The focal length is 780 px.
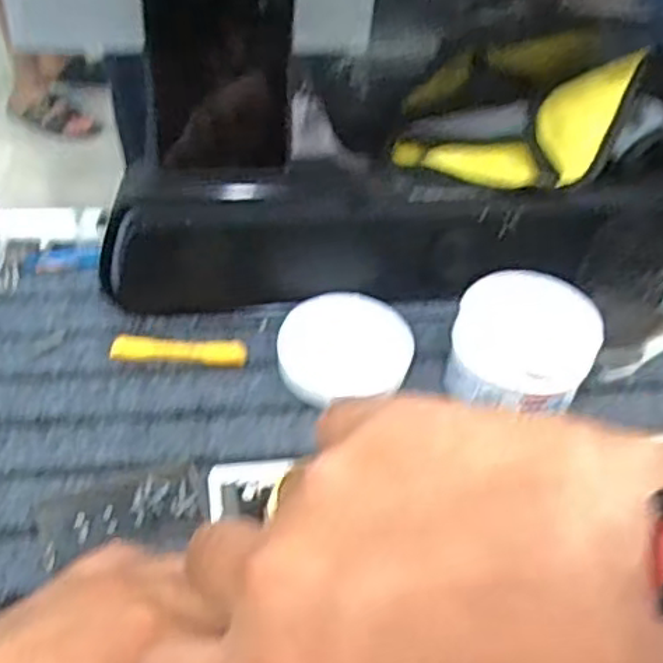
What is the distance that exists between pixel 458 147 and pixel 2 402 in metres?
0.33

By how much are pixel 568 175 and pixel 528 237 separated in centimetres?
4.5

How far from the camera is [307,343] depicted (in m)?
0.47

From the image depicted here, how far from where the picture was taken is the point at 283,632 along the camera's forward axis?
14.8 centimetres

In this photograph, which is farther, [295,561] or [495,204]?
[495,204]

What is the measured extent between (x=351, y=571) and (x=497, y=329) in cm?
30.5

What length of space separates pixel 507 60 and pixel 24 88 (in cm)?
188.4

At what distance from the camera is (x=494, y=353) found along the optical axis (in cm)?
43.3

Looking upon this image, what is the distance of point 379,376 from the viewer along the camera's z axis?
458mm

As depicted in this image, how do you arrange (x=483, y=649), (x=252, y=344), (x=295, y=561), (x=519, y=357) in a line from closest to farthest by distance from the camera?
(x=483, y=649) → (x=295, y=561) → (x=519, y=357) → (x=252, y=344)

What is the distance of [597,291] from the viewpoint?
0.49 metres

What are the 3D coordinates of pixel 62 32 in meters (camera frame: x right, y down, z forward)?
(-0.156, -0.173, 0.447)

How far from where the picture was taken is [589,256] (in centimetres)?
49.0

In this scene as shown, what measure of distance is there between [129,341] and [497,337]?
0.21 m

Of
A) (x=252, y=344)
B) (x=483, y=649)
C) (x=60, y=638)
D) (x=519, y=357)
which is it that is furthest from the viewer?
(x=252, y=344)

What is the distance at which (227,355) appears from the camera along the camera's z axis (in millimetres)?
465

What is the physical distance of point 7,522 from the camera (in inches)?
14.86

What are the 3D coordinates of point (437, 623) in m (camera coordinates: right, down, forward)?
(0.018, 0.050, 0.135)

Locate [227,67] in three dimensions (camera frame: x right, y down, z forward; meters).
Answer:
(-0.059, -0.149, 0.441)

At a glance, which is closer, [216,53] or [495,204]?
[216,53]

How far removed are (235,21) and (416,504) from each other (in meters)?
0.36

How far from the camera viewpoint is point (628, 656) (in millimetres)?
119

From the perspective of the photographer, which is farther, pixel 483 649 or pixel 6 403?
pixel 6 403
